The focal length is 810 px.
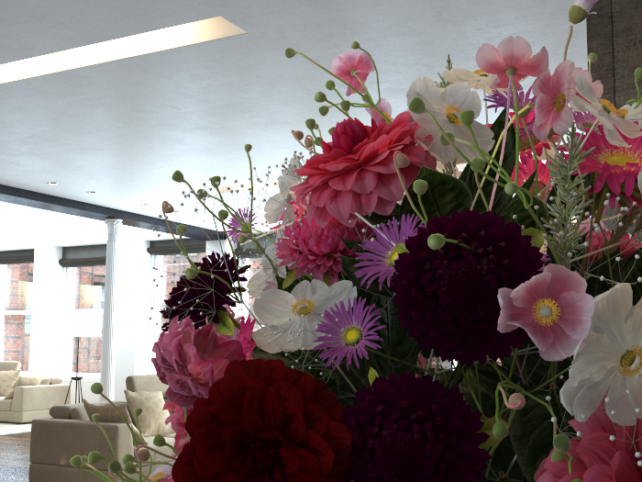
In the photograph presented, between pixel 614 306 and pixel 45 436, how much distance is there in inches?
291

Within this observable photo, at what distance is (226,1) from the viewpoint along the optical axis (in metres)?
4.18

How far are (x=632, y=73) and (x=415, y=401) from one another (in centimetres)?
325

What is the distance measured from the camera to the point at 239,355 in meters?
0.51

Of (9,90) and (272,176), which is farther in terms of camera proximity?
(272,176)

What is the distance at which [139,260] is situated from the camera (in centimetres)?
1367

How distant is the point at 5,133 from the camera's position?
6.86 metres

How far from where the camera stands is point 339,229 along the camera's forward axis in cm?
55

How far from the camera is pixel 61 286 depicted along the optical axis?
14.8 meters

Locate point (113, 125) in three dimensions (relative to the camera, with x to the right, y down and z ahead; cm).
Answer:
(-167, -93, 657)

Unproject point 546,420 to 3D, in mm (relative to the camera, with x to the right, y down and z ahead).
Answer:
(122, 97, 439)

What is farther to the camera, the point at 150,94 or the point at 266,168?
the point at 266,168

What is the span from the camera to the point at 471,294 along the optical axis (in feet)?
1.25

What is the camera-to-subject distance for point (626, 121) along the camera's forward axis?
502mm

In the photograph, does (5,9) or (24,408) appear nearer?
(5,9)

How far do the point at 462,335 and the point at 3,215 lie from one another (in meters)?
11.7

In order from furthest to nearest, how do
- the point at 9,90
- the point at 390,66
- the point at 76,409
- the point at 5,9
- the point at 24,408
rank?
the point at 24,408
the point at 76,409
the point at 9,90
the point at 390,66
the point at 5,9

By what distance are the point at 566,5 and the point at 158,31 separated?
2365 mm

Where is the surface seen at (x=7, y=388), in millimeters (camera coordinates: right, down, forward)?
(-5092, 2402, 13269)

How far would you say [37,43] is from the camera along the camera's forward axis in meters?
4.80

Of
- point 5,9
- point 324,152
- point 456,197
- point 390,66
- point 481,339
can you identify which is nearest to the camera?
point 481,339

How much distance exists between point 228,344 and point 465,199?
0.57 ft

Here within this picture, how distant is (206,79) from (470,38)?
179 cm
